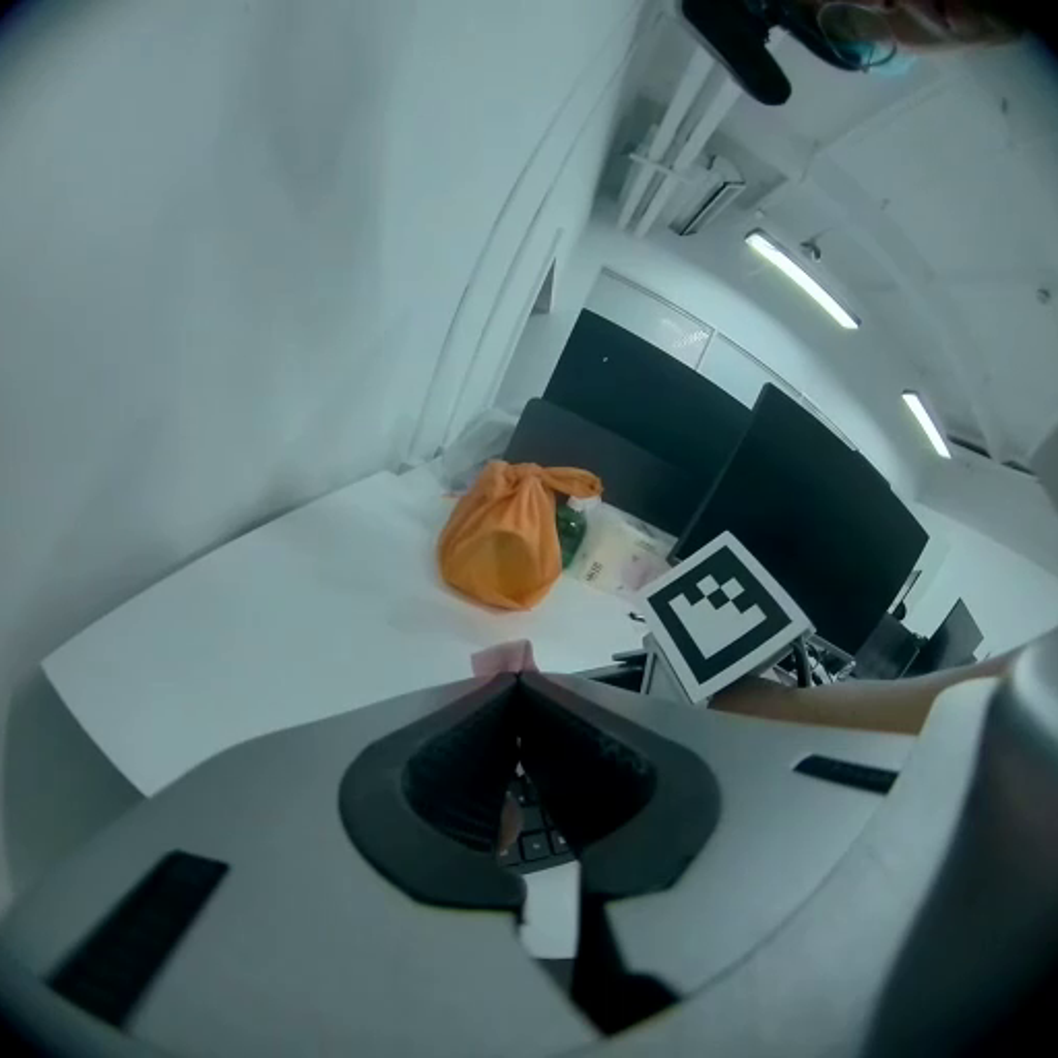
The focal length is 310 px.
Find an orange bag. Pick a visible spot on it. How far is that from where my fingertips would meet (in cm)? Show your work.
Where the fingertips would meet: pixel (535, 669), depth ≈ 11.0 cm
Orange bag: pixel (501, 556), depth ≈ 34.7 cm
Forward = object depth − fingertip depth = 34.7 − 11.0 = 23.7 cm
Right of the fingertips ≈ -2.2 cm
Down from the fingertips ≈ -1.9 cm
Total distance = √(forward² + right² + down²) = √(23.7² + (-2.2)² + (-1.9)²) = 23.9 cm
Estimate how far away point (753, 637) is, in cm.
11.4
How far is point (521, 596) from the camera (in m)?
0.355
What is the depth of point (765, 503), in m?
0.407
